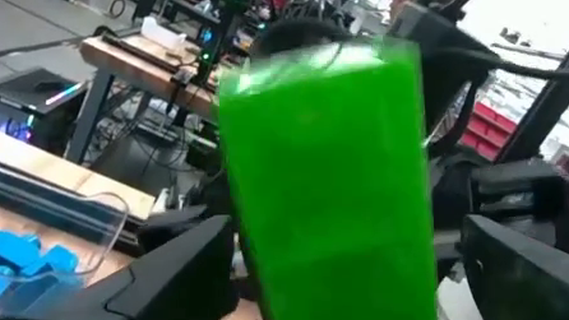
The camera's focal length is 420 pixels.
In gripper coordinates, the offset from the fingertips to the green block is 0.9 centimeters left, 4.0 centimeters up and 2.7 centimeters back.
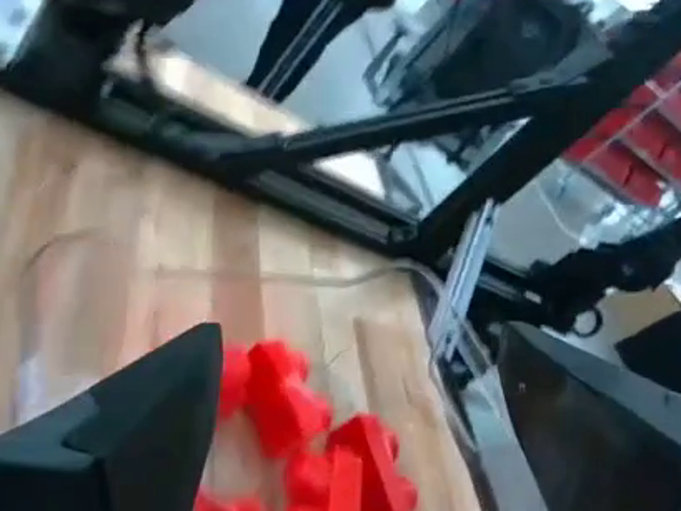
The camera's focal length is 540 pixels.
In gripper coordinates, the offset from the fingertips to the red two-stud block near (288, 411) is 2.7 centimeters left, 13.3 centimeters down and 16.2 centimeters forward.
